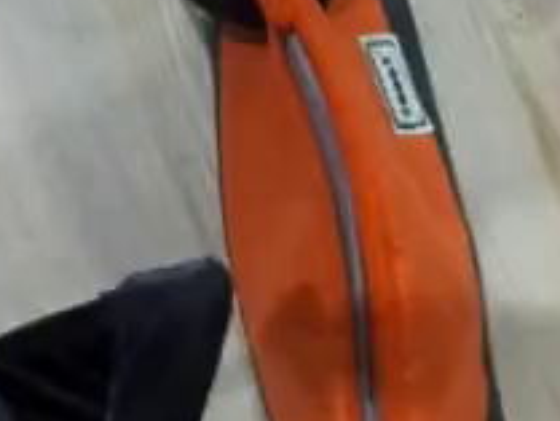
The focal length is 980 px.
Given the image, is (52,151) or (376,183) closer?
(376,183)

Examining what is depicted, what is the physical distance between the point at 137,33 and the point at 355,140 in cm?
13.9

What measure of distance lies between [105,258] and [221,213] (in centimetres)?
4.7

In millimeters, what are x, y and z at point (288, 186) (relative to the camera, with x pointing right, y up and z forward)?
(3, 7, 304)

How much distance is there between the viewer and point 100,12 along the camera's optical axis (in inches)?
15.58

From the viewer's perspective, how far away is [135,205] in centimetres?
39.3

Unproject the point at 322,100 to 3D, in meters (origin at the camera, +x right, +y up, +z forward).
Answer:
(0.013, 0.032, 0.289)

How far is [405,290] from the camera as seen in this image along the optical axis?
0.284 metres

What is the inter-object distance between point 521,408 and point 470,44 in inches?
5.65

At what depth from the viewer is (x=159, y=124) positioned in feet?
1.286

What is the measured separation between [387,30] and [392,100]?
0.035 metres

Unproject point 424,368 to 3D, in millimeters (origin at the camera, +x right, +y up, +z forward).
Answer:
(43, -47, 290)

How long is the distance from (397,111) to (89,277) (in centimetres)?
14.4

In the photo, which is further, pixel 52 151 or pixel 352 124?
pixel 52 151

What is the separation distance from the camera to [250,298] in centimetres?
33.5

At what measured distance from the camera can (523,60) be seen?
1.224 feet

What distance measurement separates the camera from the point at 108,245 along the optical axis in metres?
0.394

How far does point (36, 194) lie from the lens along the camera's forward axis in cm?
39.8

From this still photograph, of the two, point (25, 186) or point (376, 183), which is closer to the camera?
point (376, 183)

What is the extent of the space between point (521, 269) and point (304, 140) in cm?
12.4

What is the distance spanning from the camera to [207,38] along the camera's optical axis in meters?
0.389
